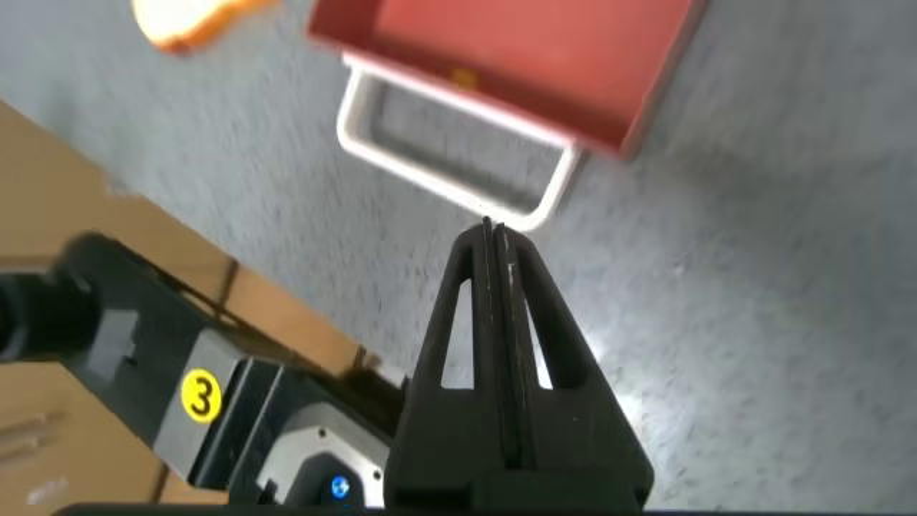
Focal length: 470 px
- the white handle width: 0.064 m
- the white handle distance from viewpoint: 0.287 m
